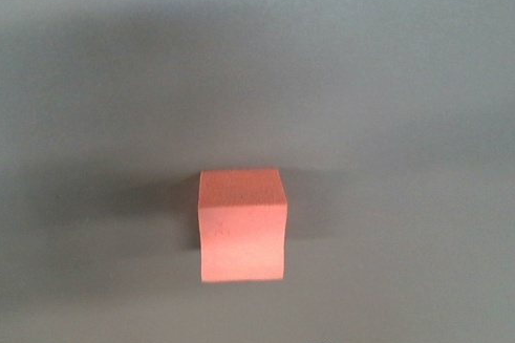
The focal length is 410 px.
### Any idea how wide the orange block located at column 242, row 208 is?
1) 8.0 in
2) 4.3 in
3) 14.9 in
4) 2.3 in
4

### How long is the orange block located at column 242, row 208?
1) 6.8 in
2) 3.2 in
2

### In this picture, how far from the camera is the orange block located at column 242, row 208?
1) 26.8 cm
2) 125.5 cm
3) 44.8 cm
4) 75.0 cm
1

